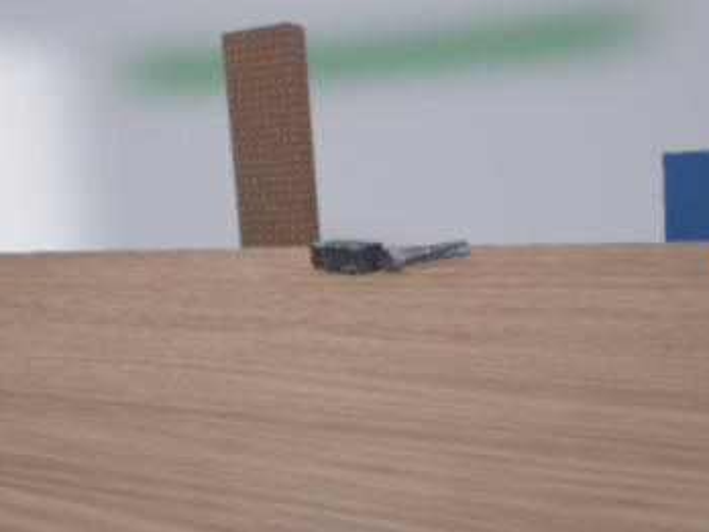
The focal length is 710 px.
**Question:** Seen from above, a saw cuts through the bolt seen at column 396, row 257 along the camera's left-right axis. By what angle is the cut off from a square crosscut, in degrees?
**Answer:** 59 degrees

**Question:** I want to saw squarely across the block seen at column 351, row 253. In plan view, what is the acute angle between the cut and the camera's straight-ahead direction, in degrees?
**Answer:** 46 degrees

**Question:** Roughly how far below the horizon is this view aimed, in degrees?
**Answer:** 9 degrees

